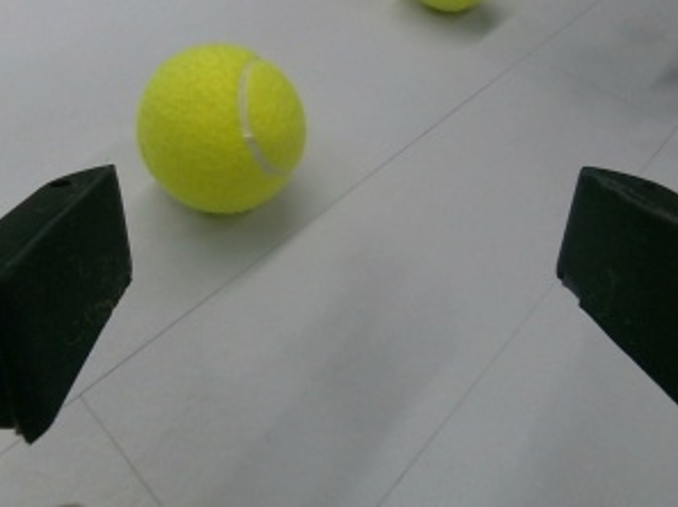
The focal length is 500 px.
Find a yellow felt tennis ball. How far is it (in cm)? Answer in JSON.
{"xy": [220, 110], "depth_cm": 16.9}
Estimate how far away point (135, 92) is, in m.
0.27
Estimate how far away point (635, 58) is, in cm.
31.0
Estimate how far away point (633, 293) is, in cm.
7.9
